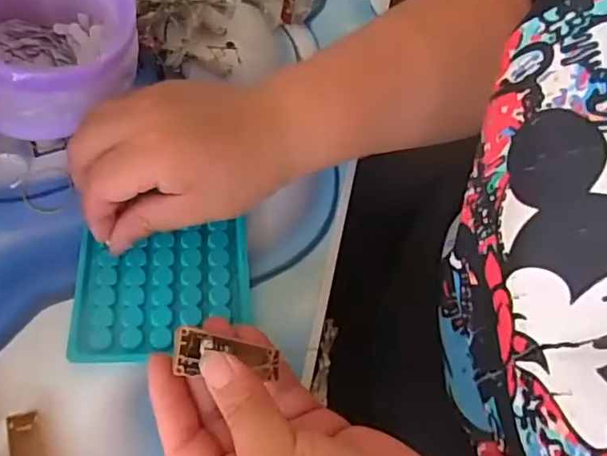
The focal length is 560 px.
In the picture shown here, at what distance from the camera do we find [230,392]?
0.242 m

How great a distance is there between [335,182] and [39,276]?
0.179 meters

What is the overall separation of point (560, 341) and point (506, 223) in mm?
50

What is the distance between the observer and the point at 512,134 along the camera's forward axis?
0.250m

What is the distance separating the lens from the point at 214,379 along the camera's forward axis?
0.815 ft

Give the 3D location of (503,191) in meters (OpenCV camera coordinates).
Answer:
(0.081, -0.017, 0.250)

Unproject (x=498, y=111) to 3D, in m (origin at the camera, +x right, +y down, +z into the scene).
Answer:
(0.083, -0.052, 0.258)

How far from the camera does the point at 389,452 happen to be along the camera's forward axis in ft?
0.787

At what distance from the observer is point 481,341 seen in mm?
264

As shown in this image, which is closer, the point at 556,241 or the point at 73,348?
the point at 556,241

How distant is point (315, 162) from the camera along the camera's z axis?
30.7cm

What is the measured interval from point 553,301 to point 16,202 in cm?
28.1

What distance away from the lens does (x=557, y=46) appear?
0.240 meters

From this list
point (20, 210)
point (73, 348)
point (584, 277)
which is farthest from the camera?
point (20, 210)

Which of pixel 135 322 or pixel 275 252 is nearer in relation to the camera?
pixel 135 322

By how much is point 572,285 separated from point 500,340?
0.037 m

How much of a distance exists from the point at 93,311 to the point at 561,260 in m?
0.219

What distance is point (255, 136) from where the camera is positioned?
0.276 m

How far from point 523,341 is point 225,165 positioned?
0.475ft

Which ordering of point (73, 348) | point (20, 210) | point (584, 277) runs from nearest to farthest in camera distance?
point (584, 277) < point (73, 348) < point (20, 210)

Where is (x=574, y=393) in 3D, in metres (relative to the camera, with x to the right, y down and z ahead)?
(0.087, 0.053, 0.207)

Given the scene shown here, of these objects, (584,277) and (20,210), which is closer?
(584,277)

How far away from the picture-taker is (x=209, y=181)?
10.66 inches
